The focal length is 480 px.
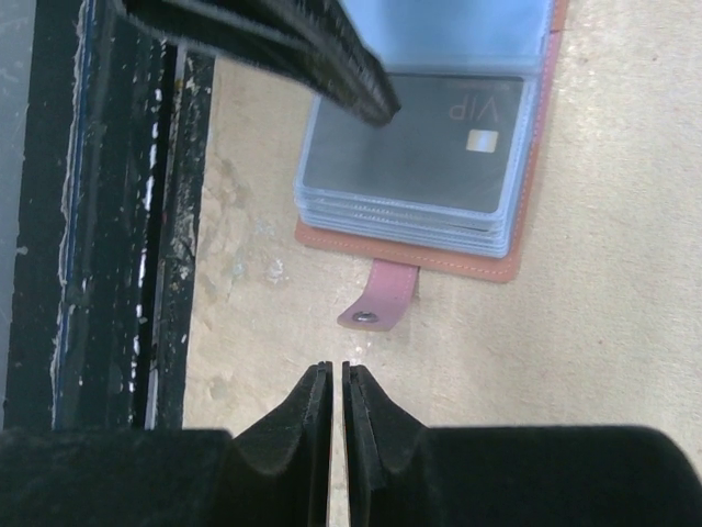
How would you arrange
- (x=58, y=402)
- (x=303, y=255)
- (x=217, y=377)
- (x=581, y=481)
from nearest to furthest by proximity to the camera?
1. (x=581, y=481)
2. (x=303, y=255)
3. (x=217, y=377)
4. (x=58, y=402)

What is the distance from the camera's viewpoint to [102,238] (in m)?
0.290

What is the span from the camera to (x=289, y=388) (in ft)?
0.800

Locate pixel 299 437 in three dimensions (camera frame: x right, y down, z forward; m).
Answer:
(-0.009, 0.030, 0.081)

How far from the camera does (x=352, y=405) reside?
0.101 m

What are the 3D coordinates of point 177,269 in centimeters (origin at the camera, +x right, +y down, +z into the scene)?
(-10.0, 0.4, 27.3)

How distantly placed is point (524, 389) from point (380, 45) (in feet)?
0.520

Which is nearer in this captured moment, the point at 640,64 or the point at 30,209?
the point at 640,64

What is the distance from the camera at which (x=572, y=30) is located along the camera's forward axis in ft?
0.628

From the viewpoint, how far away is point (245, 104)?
0.254 meters

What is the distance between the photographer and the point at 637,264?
0.183 metres

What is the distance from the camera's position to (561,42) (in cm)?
19.3

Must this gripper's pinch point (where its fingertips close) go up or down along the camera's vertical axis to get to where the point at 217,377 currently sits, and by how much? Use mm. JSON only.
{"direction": "down", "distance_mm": 35}

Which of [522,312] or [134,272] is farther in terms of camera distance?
[134,272]

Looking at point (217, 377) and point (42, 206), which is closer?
point (217, 377)

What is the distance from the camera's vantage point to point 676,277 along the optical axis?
0.585 feet

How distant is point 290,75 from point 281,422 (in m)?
0.099

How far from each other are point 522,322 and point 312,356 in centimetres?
10.2

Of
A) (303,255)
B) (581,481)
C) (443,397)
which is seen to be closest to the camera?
(581,481)

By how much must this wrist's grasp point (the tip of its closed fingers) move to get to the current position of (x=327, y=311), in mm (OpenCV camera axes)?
(-8, -5, 87)

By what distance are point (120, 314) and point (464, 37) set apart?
0.241 meters

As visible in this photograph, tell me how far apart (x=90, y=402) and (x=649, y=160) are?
1.070 ft

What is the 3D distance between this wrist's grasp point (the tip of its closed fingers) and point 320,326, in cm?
8.9

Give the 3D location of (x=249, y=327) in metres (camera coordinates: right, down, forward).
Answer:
(-0.054, 0.034, 0.253)

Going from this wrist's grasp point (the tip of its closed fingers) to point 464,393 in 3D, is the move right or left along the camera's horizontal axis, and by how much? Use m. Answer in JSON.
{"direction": "right", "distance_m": 0.054}

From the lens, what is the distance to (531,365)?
0.650 feet

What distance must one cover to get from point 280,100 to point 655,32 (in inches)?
6.47
